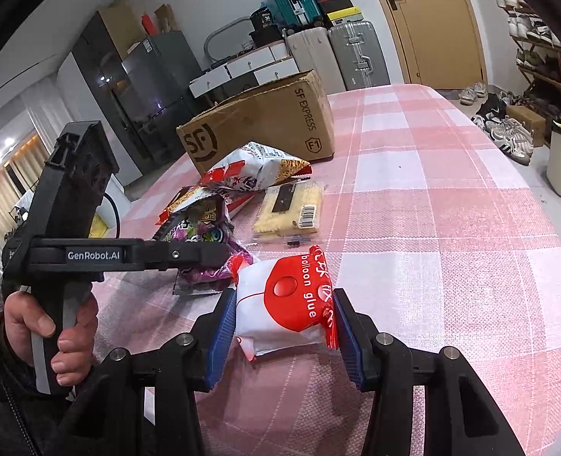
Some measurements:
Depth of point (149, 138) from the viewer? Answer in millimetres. about 2570 mm
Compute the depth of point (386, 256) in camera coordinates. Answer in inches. about 6.2 in
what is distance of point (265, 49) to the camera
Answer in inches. about 66.9 in
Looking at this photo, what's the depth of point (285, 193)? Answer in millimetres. about 245 mm
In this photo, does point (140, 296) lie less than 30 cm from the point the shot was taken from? yes
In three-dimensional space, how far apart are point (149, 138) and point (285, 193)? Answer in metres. about 3.110 m
